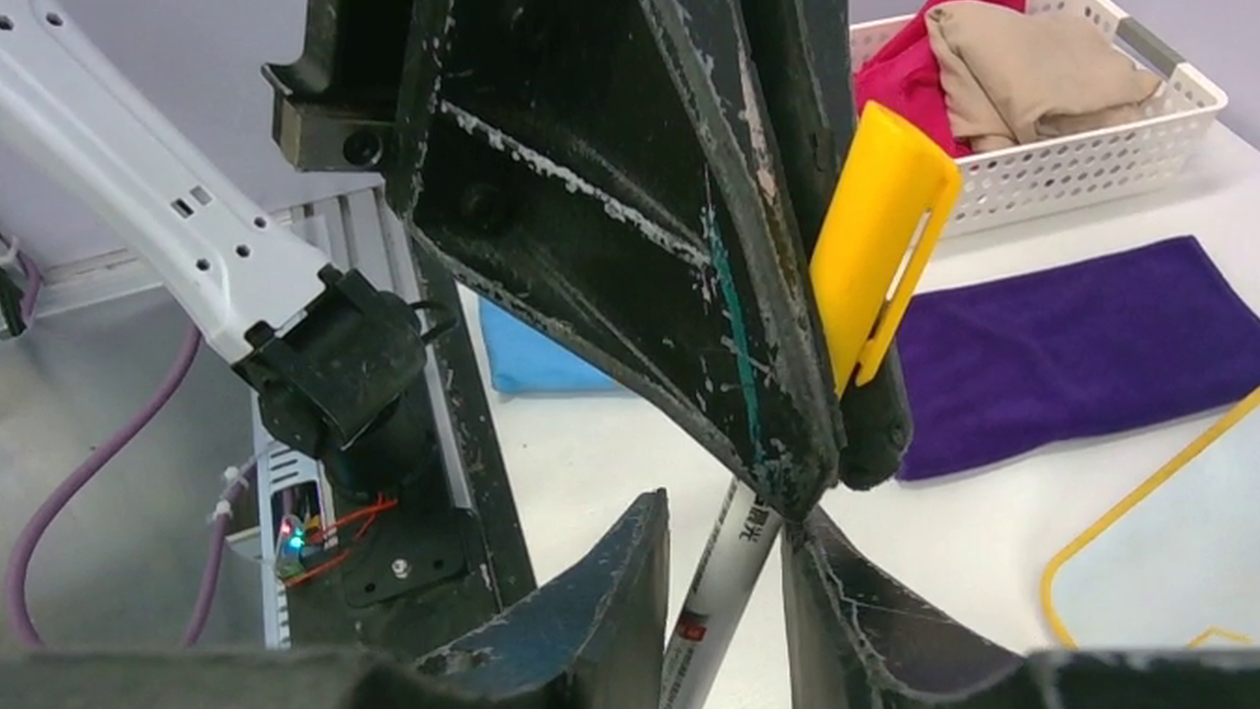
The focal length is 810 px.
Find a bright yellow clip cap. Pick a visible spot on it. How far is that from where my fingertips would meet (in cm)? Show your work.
Where the fingertips would meet: at (724, 506), depth ≈ 15.0 cm
Bright yellow clip cap: at (898, 187), depth ≈ 9.8 cm
Forward = object depth − fingertip depth = 9.8 − 15.0 = -5.2 cm
Right of the fingertips ≈ 2.2 cm
Down from the fingertips ≈ -4.4 cm
Total distance = √(forward² + right² + down²) = √((-5.2)² + 2.2² + (-4.4)²) = 7.2 cm
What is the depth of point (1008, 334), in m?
0.57
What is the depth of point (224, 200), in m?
0.39
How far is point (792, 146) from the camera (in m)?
0.11
